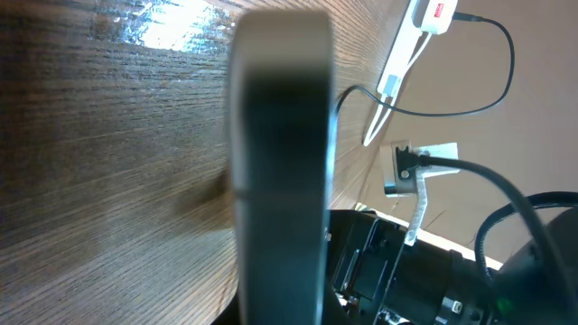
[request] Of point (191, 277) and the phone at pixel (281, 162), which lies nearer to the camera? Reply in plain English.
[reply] Measured from the camera, the closer of point (191, 277) and the phone at pixel (281, 162) is the phone at pixel (281, 162).
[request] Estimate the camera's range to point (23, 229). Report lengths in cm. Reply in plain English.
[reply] Measured from the camera, point (23, 229) is 7.9 cm away.
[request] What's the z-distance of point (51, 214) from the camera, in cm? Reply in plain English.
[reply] From the viewpoint of this photo, point (51, 214) is 8.4 cm away.
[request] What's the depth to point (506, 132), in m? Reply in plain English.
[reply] Point (506, 132) appears at a camera distance of 0.748 m.
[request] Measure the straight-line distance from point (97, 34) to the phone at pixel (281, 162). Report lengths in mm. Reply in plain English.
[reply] distance from point (97, 34) to the phone at pixel (281, 162) is roughly 68 mm
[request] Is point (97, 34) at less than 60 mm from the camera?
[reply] no
